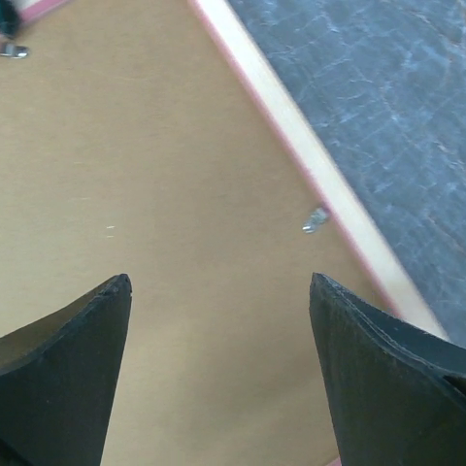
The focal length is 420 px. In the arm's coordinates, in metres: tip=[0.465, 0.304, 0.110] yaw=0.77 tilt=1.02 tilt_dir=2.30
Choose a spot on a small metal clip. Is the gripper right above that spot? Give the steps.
Small metal clip: at (11, 50)
Where the gripper would land: (210, 285)
Offset right in the image: about -0.120 m
Offset up in the image: about 0.139 m
Image right, in the arm's axes = (cos(yaw), sin(yaw)) = (cos(0.77), sin(0.77)) = (0.718, 0.696)
Image up, in the arm's axes = (-sin(yaw), cos(yaw)) = (-0.696, 0.718)
Move = offset right * image right + offset up * image up = -0.120 * (0.718, 0.696) + 0.139 * (-0.696, 0.718) = (-0.183, 0.016) m
Goal = tip + move = (0.465, 0.304) + (-0.183, 0.016) = (0.282, 0.320) m
Length of the move = sqrt((-0.183)^2 + 0.016^2) = 0.184 m
Lined up (within 0.02 m)? 0.184 >= 0.02, so no
